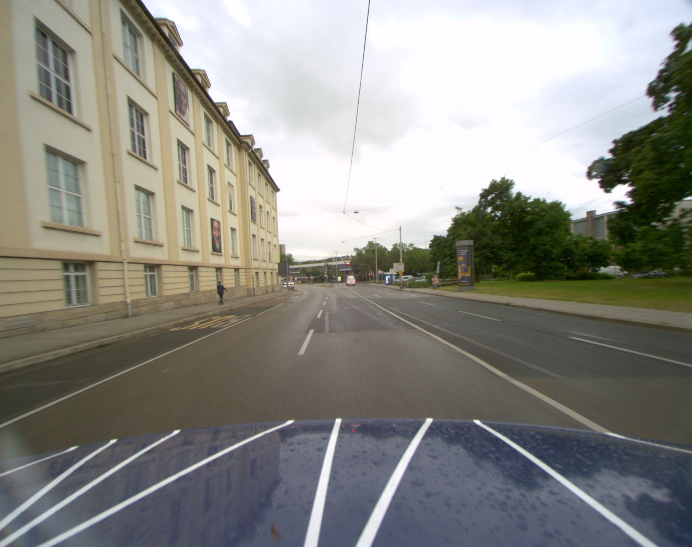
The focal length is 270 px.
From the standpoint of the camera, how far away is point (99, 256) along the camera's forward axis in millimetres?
12081

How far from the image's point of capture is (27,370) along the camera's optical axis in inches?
229

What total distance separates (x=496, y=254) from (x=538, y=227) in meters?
5.20

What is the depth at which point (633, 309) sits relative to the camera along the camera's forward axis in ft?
34.7

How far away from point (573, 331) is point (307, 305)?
14.3 m

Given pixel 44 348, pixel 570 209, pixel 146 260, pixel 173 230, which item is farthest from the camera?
pixel 570 209

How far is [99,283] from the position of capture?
38.9 feet

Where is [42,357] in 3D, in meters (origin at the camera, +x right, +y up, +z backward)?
(-7.67, -2.11, -6.48)

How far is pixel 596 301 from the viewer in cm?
1285

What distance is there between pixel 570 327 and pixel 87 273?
61.2 feet

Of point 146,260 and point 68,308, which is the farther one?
point 146,260

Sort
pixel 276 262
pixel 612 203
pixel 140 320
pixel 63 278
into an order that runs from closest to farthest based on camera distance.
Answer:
1. pixel 63 278
2. pixel 140 320
3. pixel 612 203
4. pixel 276 262

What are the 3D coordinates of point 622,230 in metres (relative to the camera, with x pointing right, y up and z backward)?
(20.26, 3.10, -20.52)

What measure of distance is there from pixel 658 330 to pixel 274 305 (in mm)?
18588

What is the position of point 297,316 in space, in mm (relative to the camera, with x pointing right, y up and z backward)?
(-2386, -2082, -12694)

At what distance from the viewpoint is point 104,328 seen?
35.1 ft

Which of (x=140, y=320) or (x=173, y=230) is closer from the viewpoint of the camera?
(x=140, y=320)

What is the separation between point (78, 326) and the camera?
10614mm

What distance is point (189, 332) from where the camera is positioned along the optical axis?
33.1 feet

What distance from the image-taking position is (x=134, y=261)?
45.8ft

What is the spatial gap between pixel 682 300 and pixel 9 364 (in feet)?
70.3

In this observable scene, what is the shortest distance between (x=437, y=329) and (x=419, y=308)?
6.02 m

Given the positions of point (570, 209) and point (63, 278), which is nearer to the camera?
point (63, 278)
